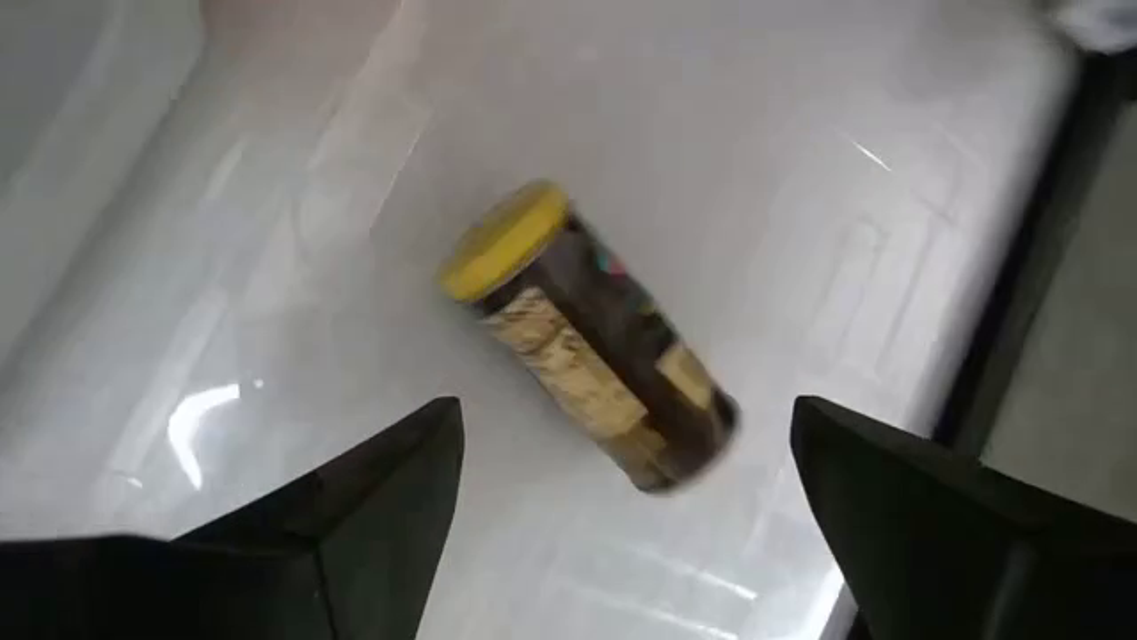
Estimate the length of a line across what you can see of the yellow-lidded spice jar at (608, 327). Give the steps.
Real size ~ 4.0 cm
Edges: (546, 388), (643, 294)
Size in pixels = sqrt((643 - 546)**2 + (388 - 294)**2) = 135 px
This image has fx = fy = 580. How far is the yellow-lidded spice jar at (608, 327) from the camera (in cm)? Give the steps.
Distance from the camera = focal length * real size / size in pixels = 580 * 4.0 / 135 = 17.2 cm
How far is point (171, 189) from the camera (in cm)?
17.5
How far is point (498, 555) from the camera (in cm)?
22.4
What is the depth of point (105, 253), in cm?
17.0
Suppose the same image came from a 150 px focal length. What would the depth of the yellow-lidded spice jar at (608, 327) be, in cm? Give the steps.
Distance from the camera = focal length * real size / size in pixels = 150 * 4.0 / 135 = 4.4 cm
